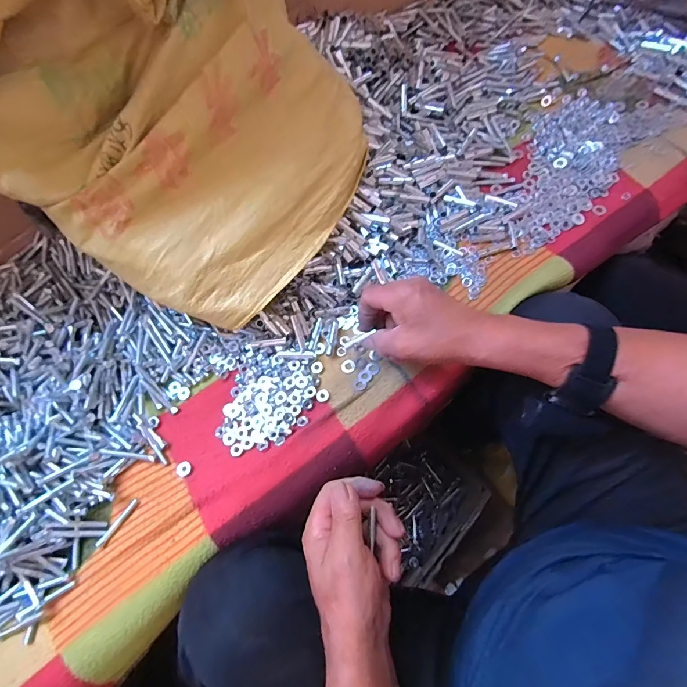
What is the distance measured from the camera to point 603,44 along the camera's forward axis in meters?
0.65

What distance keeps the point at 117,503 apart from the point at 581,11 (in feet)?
3.33

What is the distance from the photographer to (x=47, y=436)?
16.90 inches

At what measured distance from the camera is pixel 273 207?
0.43 m

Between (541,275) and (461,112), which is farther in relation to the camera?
(461,112)

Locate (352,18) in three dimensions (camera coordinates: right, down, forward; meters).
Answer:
(0.012, -0.468, 0.578)

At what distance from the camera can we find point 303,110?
0.44 m

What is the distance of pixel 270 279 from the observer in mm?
439

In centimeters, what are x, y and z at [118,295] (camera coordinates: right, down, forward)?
(-29.4, -6.1, 50.4)

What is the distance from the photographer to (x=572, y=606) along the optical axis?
0.945 ft

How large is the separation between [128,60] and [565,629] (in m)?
0.61

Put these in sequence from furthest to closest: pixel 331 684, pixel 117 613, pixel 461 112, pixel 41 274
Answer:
pixel 461 112
pixel 41 274
pixel 117 613
pixel 331 684

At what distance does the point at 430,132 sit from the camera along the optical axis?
0.56 m

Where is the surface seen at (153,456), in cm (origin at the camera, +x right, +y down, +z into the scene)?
(-22.2, 13.2, 44.3)

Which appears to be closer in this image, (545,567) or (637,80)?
(545,567)

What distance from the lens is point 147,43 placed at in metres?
0.38

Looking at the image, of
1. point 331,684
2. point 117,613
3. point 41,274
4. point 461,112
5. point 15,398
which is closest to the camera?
point 331,684

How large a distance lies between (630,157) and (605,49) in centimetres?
21.7

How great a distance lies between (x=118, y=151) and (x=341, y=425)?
0.35m

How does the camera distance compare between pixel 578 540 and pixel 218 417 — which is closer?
pixel 578 540

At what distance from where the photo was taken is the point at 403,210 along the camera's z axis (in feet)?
1.72

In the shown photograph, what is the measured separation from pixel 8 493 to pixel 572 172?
0.78 metres

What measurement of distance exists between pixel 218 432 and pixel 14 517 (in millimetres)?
214
